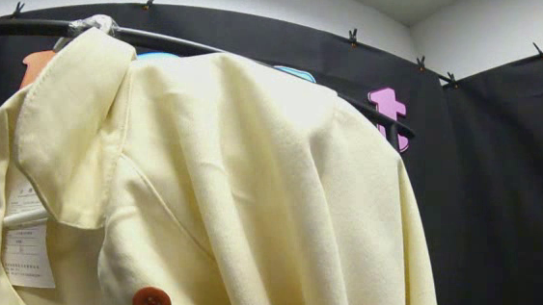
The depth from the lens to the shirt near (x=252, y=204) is 12.5 centimeters.
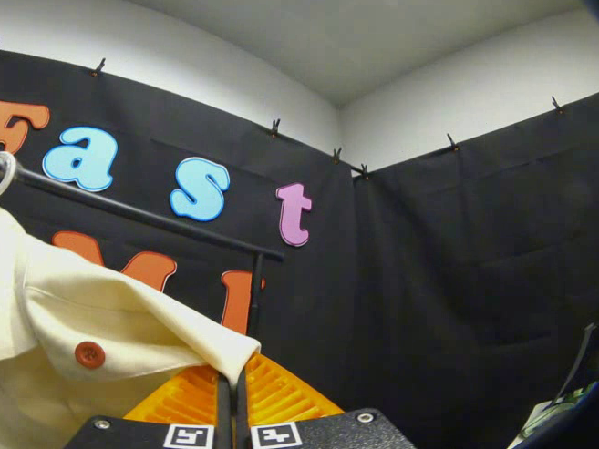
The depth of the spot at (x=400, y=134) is 210.0 centimeters.
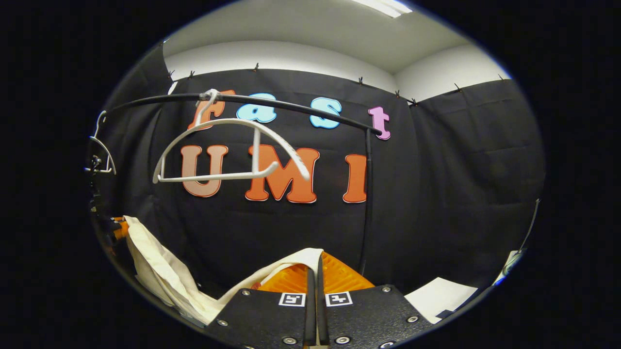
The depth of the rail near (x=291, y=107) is 31.2 centimeters.
